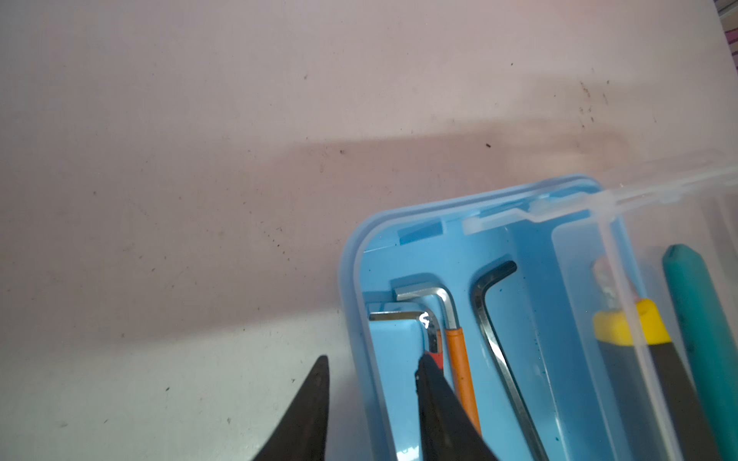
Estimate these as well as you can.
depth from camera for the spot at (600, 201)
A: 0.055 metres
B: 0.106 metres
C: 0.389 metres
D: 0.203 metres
B

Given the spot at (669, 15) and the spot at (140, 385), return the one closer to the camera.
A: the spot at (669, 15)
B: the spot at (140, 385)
B

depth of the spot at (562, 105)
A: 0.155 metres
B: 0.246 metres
B

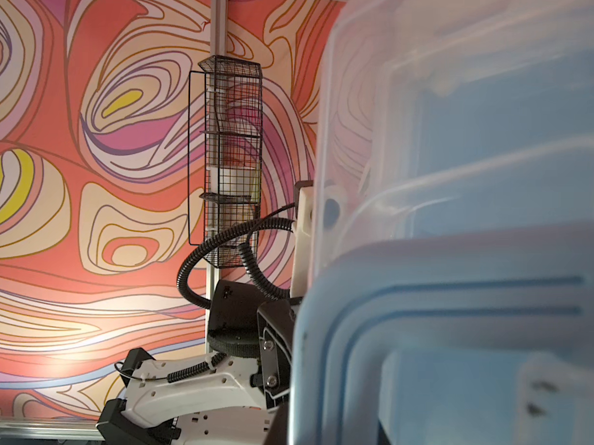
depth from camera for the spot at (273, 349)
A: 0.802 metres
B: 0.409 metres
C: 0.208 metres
C

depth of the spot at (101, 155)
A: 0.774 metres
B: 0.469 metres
A

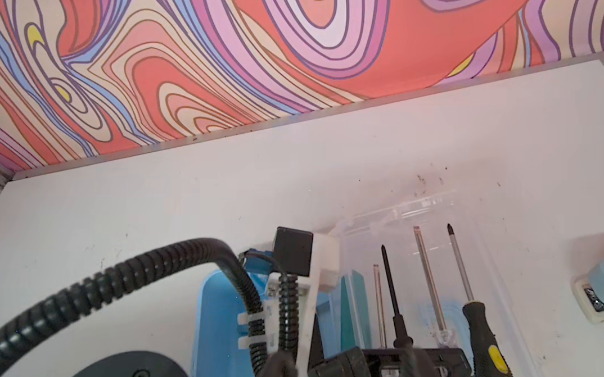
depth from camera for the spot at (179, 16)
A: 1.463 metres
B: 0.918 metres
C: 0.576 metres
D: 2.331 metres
C

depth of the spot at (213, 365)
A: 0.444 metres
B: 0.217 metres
A

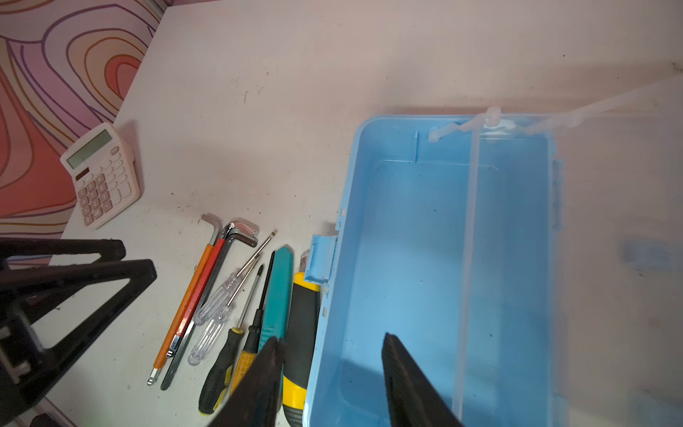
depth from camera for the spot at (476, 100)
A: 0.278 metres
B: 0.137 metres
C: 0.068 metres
A

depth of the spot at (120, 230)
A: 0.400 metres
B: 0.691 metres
A

